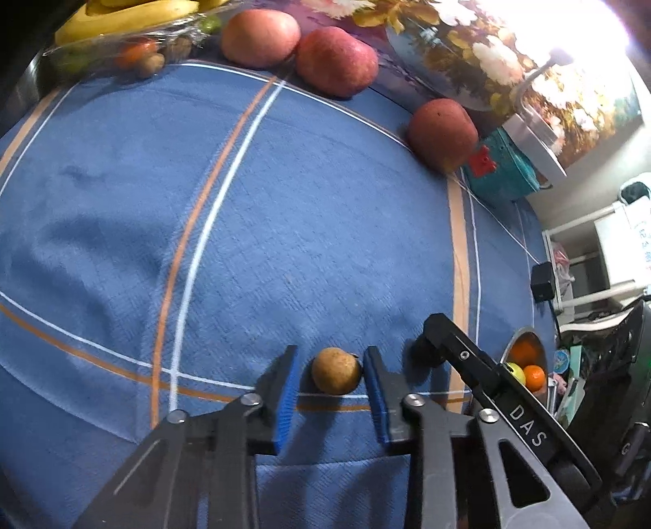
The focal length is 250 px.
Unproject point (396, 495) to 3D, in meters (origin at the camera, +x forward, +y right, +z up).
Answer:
(0.137, 0.052, -0.161)

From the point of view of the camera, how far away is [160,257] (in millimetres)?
106

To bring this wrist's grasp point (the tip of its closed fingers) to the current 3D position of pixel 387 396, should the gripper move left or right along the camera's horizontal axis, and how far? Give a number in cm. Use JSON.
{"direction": "right", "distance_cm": 2.1}

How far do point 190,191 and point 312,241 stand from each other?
0.079m

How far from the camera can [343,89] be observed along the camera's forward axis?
174 millimetres

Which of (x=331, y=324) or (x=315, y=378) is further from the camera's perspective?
(x=331, y=324)

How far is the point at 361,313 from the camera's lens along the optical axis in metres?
0.152

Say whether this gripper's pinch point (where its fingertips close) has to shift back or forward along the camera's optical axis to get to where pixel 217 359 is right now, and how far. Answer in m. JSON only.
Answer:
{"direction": "back", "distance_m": 0.020}

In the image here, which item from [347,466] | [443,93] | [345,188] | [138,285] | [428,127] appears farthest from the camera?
[443,93]

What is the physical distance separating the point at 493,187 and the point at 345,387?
0.299 meters

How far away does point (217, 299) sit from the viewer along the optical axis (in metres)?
0.116

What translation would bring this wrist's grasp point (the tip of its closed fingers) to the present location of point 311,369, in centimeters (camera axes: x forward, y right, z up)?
(0.1, -1.0, -1.1)

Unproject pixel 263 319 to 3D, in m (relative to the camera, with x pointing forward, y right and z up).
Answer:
(0.126, -0.034, -0.017)

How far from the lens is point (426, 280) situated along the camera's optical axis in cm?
18.4

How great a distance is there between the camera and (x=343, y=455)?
0.128m

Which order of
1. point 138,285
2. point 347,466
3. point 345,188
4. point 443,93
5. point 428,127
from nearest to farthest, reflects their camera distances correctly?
point 138,285 < point 347,466 < point 345,188 < point 428,127 < point 443,93

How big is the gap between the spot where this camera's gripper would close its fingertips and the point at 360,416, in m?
0.051

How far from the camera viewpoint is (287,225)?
0.141m

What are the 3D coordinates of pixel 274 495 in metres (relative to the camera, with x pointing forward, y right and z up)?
(0.104, -0.032, -0.121)

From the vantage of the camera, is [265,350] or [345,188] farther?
[345,188]

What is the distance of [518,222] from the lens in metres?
0.349

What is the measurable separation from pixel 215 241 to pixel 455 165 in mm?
232

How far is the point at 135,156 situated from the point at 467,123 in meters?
0.274

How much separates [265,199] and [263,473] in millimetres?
158

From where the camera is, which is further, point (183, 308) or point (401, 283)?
point (401, 283)

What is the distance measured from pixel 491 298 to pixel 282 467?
0.833 ft

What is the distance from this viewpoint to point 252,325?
0.122 meters
